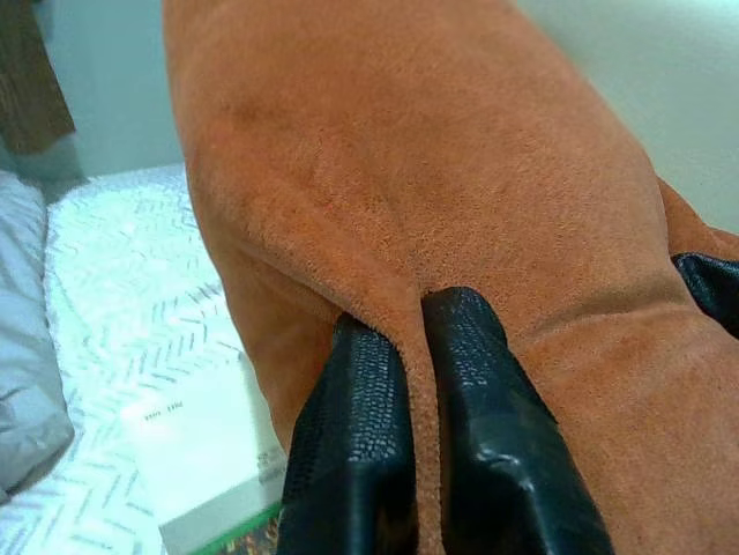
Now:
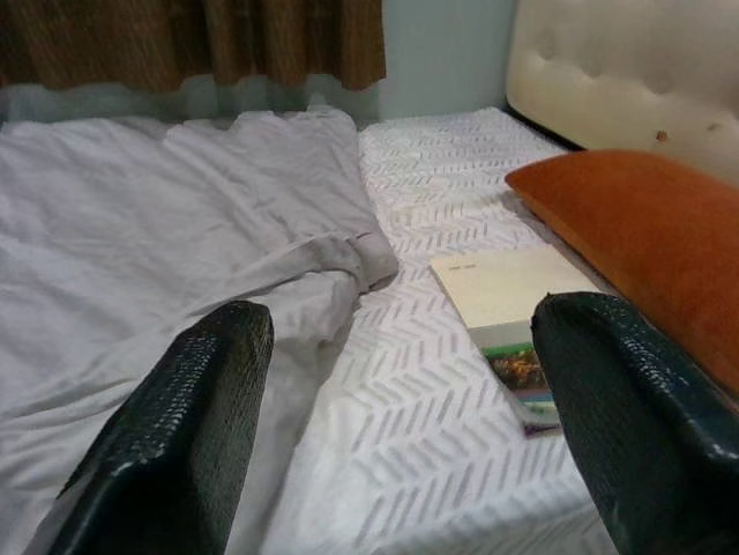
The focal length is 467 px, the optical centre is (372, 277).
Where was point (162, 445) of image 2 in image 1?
on the gripper
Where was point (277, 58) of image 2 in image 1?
out of view
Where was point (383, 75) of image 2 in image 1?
[72, 129]
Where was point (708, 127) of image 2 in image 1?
hidden
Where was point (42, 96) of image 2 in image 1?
out of view
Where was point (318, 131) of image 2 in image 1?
out of view
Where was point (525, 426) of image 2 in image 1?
out of view
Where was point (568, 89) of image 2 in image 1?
hidden
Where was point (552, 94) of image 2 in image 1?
hidden
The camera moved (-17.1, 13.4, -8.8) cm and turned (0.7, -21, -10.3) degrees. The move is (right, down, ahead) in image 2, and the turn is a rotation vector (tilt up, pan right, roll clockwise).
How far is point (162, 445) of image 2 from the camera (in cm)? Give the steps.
Same point in image 1: it moves with the camera, so can't triangulate
Depth by eye: about 5.8 cm
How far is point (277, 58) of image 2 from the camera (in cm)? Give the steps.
Same point in image 1: out of view, so can't triangulate
Depth by eye: about 93.4 cm
